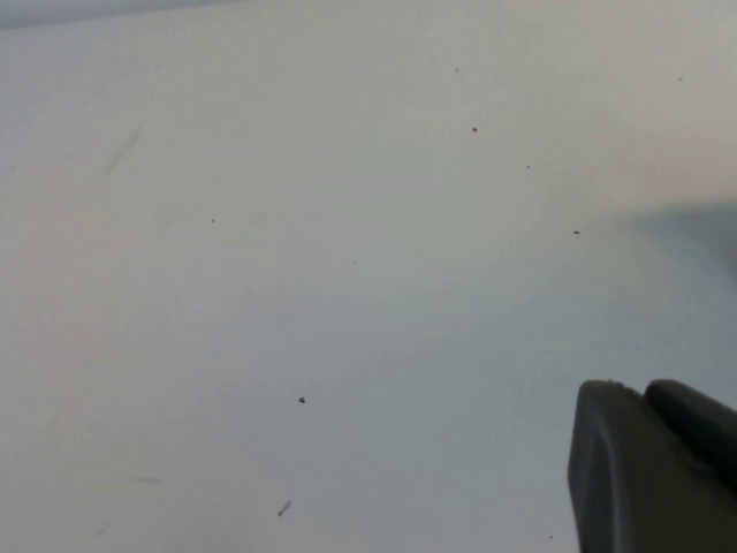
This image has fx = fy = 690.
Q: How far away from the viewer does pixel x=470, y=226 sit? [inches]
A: approximately 13.5 inches
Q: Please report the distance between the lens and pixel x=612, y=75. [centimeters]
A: approximately 41.9 centimeters
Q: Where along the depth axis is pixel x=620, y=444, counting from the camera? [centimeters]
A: approximately 8.3 centimeters
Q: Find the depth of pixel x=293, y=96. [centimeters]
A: approximately 46.2 centimeters
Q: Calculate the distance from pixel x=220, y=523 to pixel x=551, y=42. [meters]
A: approximately 0.365 meters
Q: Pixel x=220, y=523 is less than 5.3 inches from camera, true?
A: no
